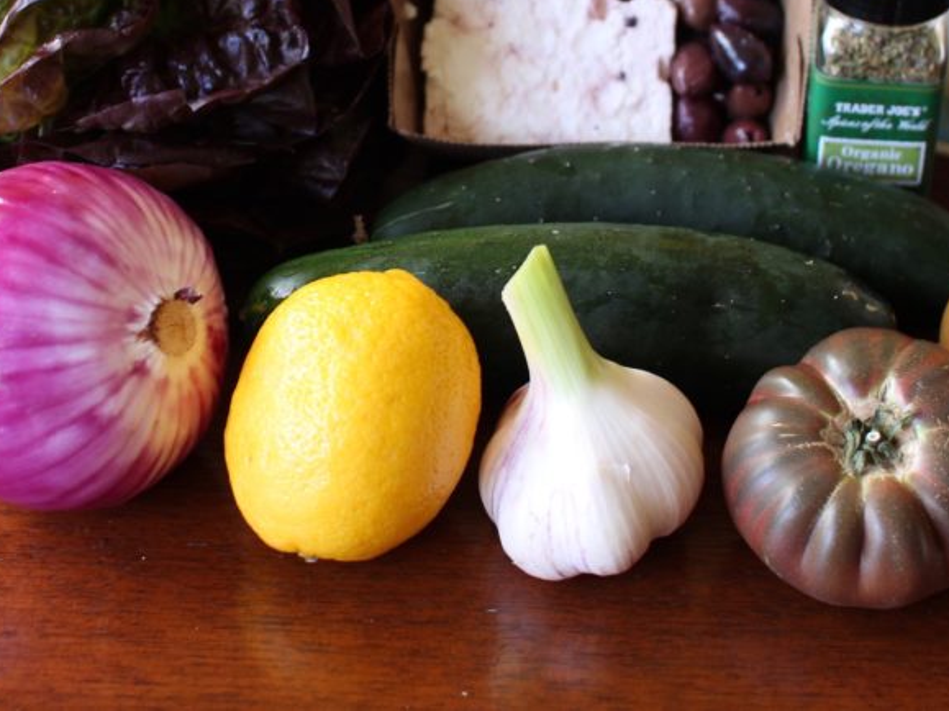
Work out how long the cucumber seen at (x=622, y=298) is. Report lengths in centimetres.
17.3 centimetres

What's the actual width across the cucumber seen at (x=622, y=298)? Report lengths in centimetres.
3.6 centimetres

